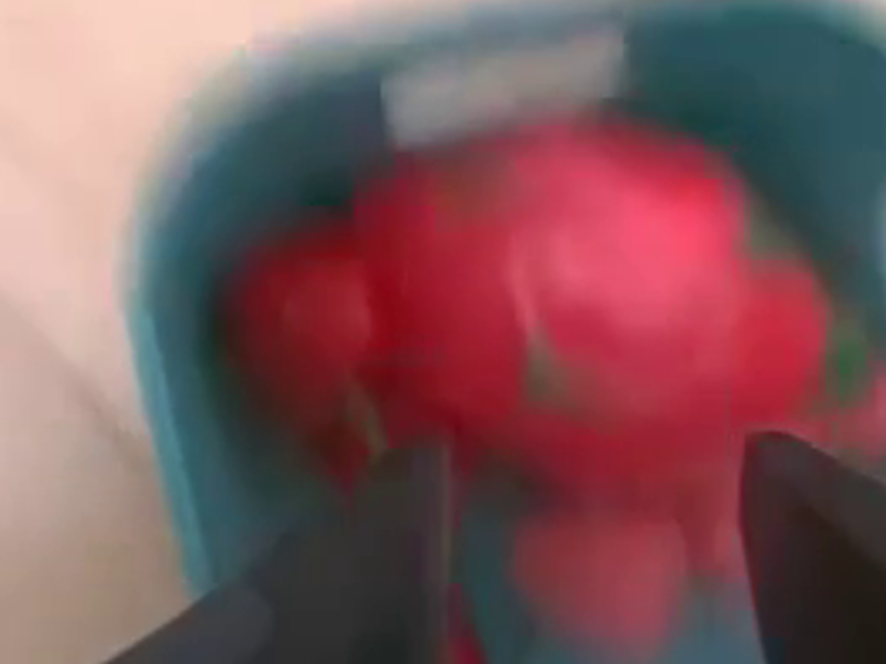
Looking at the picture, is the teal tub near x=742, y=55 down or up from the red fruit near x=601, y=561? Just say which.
Up

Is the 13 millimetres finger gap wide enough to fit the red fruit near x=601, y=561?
No

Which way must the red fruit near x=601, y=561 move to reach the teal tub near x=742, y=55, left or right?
Right

